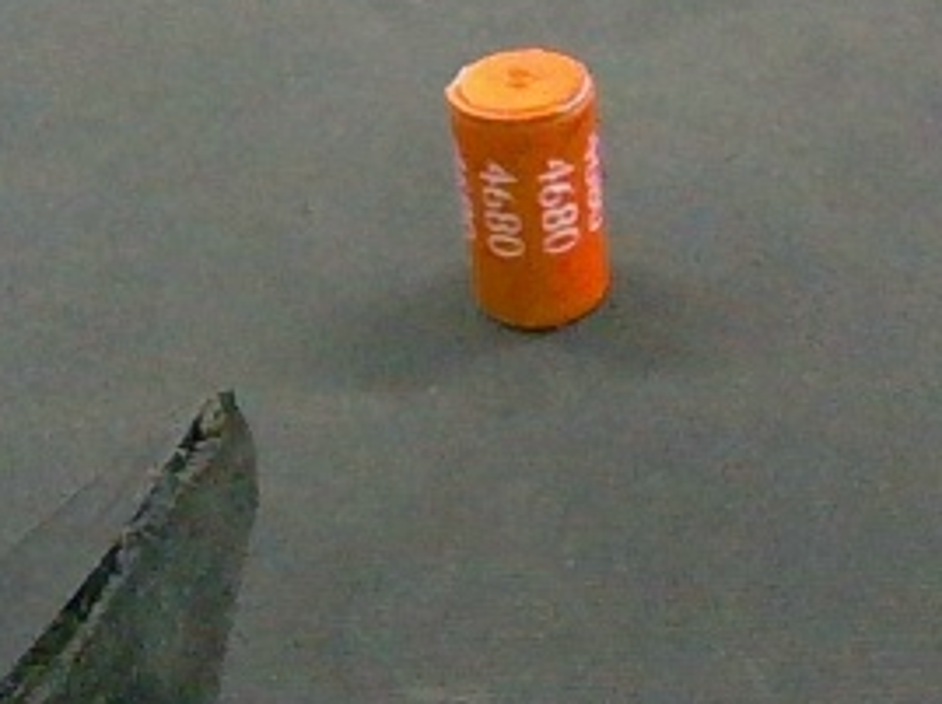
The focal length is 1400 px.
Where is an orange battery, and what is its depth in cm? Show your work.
Location: (523, 106)
Endpoints: (515, 54), (552, 328)
Apparent size = √((552 - 515)² + (328 - 54)²) = 276 px
Actual size ≈ 8.7 cm
Distance from the camera = focal length · actual size / apparent size = 1400 · 8.7 / 276 = 44.1 cm
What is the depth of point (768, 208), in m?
0.50
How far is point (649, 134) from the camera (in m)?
0.55
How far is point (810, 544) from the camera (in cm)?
37.0
